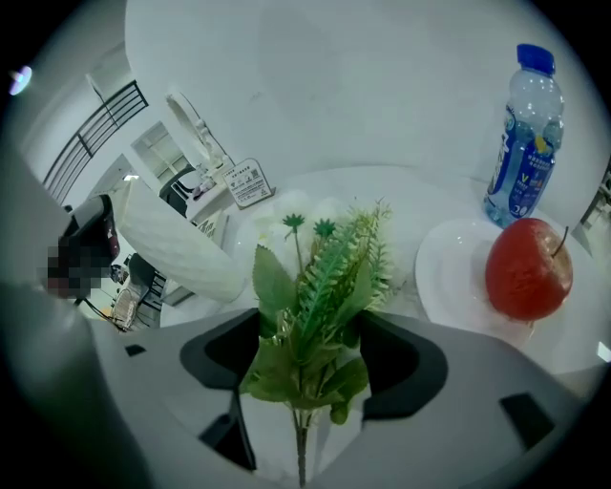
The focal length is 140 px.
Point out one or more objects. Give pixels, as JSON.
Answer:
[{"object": "red apple", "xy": [529, 267]}, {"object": "water bottle", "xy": [525, 134]}]

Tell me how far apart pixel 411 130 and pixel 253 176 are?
1.247 feet

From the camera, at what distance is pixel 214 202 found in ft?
2.53

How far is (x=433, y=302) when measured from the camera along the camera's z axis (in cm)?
10.0

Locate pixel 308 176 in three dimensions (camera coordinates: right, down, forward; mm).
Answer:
(0, -177, 379)

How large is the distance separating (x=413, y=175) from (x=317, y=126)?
0.26 meters

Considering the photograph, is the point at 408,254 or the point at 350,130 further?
the point at 350,130

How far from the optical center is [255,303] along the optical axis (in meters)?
0.18

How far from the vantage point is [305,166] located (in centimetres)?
44.7

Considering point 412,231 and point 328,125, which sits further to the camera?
point 328,125

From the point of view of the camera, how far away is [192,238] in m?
0.14

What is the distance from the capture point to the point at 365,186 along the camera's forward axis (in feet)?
0.83

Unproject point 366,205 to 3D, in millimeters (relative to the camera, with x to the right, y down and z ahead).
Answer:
(92, -55, 218)

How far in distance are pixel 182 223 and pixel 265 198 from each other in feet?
0.90

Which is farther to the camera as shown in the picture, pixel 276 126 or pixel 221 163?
pixel 221 163

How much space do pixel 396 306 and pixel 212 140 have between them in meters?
1.20

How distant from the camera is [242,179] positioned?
36.4 centimetres

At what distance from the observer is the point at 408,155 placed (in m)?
0.23
